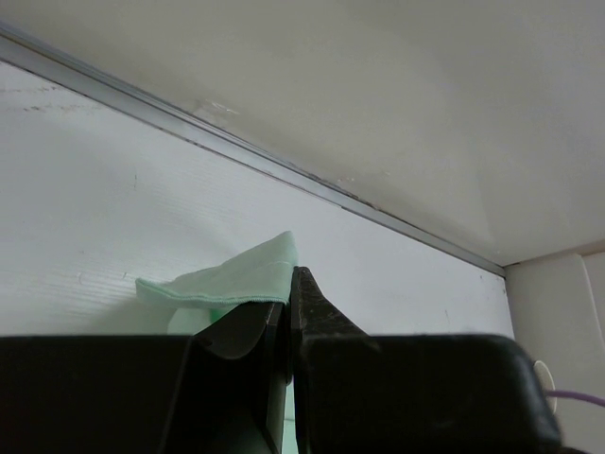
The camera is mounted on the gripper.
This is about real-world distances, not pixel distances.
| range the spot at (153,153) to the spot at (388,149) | 28.5 cm |
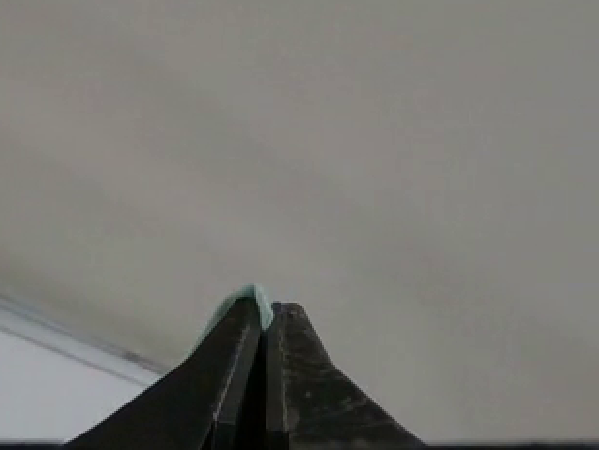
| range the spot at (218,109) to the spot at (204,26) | 7.1 cm |
